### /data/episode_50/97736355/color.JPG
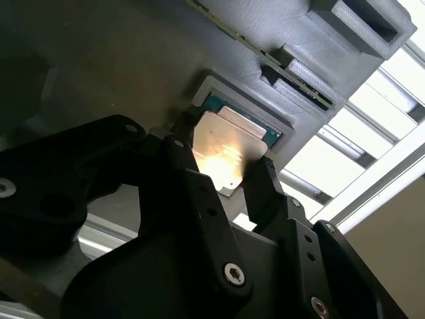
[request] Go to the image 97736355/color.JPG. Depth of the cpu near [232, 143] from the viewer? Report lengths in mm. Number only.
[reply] 144
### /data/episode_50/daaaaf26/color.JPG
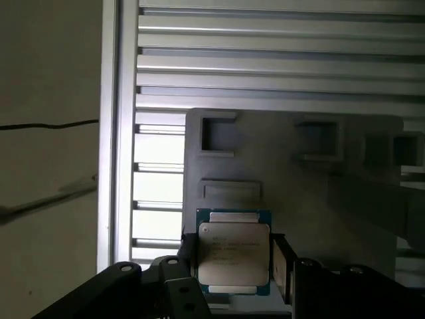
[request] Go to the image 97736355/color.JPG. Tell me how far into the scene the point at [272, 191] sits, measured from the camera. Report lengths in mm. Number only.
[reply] 131
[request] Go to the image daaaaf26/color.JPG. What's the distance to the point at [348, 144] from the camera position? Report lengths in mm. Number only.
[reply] 261
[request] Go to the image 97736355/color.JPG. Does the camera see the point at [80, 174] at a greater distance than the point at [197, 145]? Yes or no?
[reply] No
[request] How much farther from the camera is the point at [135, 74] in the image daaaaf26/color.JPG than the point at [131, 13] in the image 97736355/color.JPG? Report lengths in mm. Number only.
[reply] 146
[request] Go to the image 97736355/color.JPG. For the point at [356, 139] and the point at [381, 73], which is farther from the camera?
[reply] point at [356, 139]
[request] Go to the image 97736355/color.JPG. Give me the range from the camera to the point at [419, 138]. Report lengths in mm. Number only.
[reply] 169
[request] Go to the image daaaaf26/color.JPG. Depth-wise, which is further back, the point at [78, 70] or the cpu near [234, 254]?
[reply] point at [78, 70]
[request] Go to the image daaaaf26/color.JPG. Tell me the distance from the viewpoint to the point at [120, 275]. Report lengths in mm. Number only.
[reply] 100
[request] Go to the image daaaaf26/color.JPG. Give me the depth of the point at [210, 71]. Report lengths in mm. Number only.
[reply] 268
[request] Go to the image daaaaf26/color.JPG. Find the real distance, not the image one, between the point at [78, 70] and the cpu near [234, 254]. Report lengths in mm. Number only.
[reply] 1185
